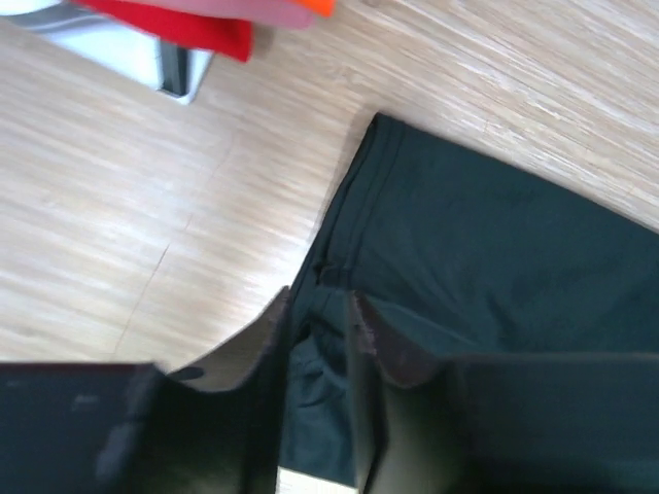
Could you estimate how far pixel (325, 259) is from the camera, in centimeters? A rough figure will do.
23 cm.
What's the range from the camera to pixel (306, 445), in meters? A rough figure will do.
0.28 m.
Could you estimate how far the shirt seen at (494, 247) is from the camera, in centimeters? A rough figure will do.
23 cm.
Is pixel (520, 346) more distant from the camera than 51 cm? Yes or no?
No.
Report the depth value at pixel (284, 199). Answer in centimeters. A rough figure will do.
22 cm.
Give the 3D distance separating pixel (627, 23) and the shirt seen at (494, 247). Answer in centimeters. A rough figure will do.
12 cm.
